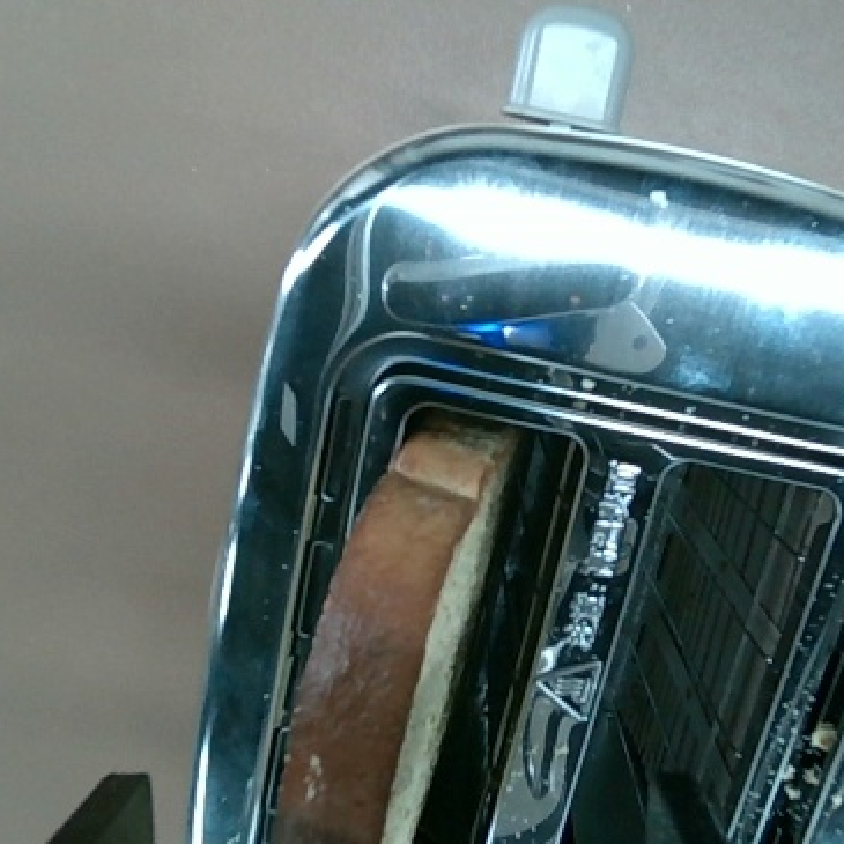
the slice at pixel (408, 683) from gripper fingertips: 3.5 centimeters.
